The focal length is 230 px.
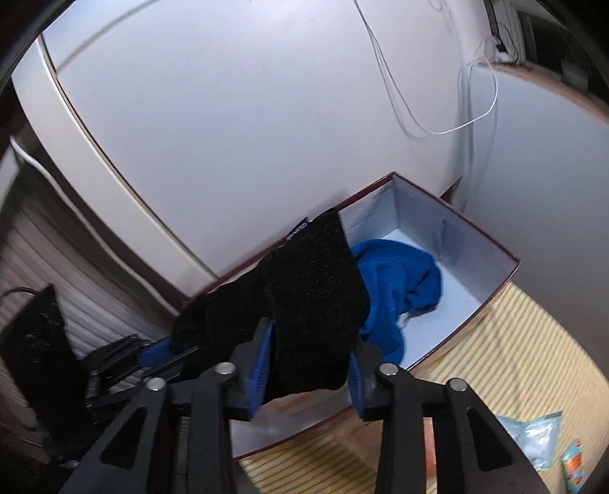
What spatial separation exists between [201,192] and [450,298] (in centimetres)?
30.1

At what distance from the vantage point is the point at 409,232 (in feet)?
1.016

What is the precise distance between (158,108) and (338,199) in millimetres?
249

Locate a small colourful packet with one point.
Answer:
(573, 462)

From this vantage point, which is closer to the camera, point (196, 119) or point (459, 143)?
point (196, 119)

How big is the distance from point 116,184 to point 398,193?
310 millimetres

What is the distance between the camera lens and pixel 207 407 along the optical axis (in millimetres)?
56

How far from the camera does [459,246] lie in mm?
220

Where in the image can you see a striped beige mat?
(514, 342)

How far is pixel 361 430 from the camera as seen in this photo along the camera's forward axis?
0.643 feet

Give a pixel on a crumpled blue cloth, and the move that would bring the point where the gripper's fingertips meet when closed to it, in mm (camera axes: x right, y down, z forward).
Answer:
(400, 281), offset (102, -15, 111)

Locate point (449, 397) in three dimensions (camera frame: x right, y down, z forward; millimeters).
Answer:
(47, 44, 56)

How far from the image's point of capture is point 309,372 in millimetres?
103

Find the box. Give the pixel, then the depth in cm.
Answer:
(476, 236), 18.6 cm

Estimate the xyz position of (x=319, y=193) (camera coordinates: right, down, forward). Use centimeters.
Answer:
(1.7, -8.7, 29.0)

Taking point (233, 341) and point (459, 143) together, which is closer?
point (233, 341)

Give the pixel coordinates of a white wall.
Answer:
[267,114]

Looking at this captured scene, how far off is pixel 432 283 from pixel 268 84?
27.9cm

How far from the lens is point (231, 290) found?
0.527ft

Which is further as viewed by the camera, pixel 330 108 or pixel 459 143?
pixel 459 143

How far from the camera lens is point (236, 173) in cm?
21.4

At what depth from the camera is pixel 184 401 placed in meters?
0.062
